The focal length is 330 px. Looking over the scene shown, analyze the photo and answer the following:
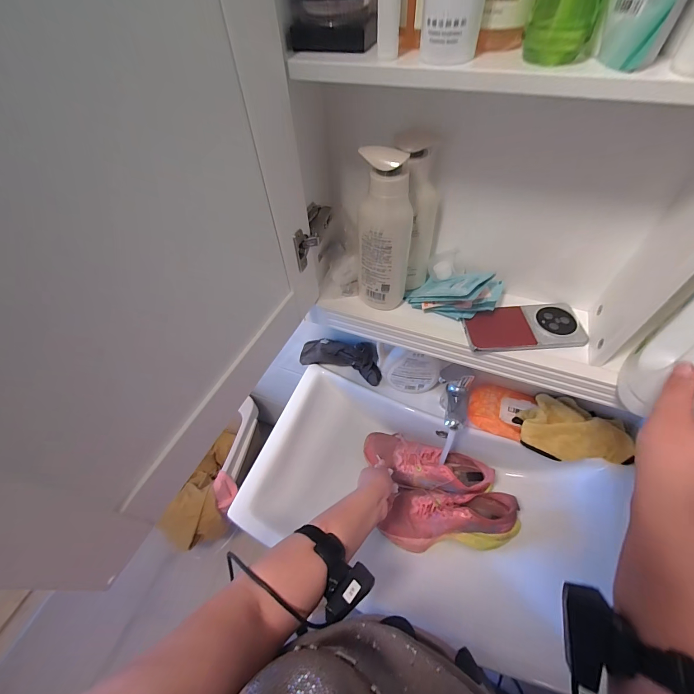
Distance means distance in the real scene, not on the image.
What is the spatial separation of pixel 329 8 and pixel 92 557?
0.573 m

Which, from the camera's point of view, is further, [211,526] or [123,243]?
[211,526]

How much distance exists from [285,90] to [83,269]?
0.858 feet

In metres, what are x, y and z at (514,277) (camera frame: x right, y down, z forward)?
(0.271, -0.111, 0.549)

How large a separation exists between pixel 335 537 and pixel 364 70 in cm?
53.5

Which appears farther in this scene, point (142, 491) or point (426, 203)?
point (426, 203)

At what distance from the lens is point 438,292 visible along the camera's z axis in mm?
516

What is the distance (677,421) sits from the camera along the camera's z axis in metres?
0.288

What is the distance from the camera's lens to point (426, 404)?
0.813m

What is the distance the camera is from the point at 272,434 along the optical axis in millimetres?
754

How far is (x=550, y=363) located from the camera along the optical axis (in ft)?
1.576

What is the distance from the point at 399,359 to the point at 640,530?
0.488 m

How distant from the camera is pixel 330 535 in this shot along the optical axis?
0.451 meters

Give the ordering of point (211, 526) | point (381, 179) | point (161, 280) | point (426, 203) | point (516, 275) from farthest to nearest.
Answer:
1. point (211, 526)
2. point (516, 275)
3. point (426, 203)
4. point (381, 179)
5. point (161, 280)

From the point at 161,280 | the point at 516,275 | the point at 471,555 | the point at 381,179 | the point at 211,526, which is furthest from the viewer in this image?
the point at 211,526

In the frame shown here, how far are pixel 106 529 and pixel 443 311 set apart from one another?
0.492 metres

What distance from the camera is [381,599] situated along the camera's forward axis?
599mm

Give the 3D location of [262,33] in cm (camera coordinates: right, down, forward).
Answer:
(-7.2, -26.9, 29.9)

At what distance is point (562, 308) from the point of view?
51.4cm

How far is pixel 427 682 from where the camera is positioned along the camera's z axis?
28.3 cm

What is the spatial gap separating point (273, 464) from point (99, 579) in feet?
1.398

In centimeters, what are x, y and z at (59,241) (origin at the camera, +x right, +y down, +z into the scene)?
(-16.2, -5.9, 19.0)

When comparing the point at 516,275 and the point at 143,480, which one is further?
the point at 516,275
